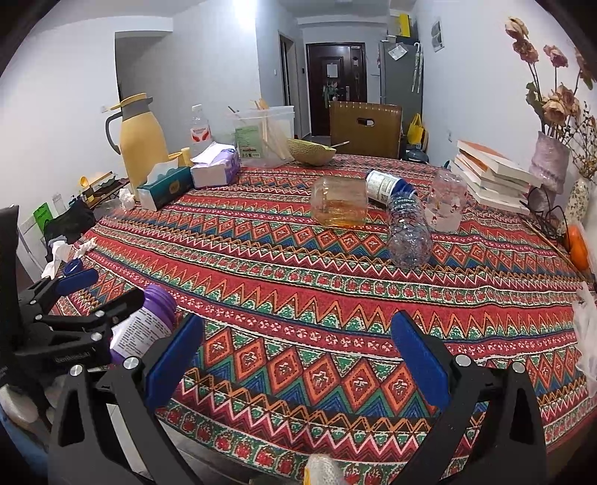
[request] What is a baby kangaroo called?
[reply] A joey.
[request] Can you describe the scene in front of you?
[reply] I see an indoor room with white walls and a dark door at the far end. A large table covered with a colourful zigzag-patterned cloth fills most of my view. Bottles, clear containers, tissues, books and a vase of flowers are arranged on it.
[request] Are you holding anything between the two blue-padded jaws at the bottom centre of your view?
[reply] No, those jaws are open and there is nothing held between them.
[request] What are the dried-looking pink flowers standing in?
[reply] The flowers are standing in a vase on the right side of the table.
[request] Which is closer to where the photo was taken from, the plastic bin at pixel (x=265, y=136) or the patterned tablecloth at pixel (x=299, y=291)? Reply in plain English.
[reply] Between the plastic bin at pixel (x=265, y=136) and the patterned tablecloth at pixel (x=299, y=291), the one more in the foreground is the patterned tablecloth.
